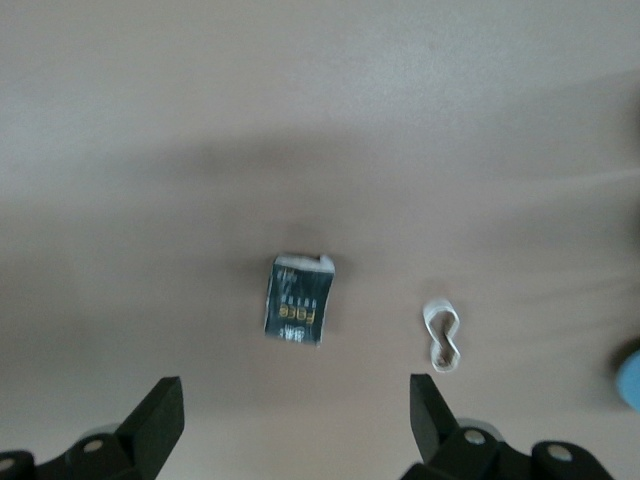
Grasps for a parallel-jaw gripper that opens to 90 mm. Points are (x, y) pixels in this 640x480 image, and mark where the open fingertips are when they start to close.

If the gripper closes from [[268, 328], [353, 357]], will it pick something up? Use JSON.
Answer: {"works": false, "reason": "finger_hits_object"}

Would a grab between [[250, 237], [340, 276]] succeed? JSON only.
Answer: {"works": false, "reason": "slips"}

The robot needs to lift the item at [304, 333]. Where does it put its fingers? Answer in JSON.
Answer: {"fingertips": [[257, 289], [338, 304]]}

